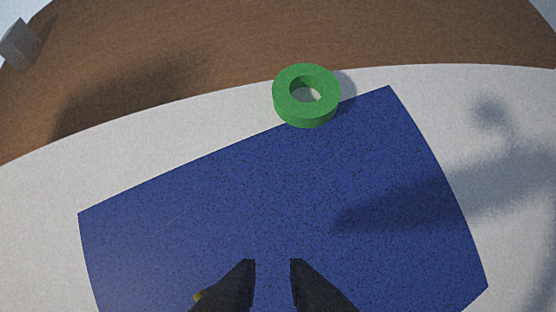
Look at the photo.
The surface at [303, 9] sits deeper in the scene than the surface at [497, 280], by 115.8 cm.
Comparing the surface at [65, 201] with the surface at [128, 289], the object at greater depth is the surface at [65, 201].
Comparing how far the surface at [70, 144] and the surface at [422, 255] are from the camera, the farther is the surface at [70, 144].
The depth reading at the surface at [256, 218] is 19.1 cm.
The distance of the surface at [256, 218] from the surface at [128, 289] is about 14.9 cm.
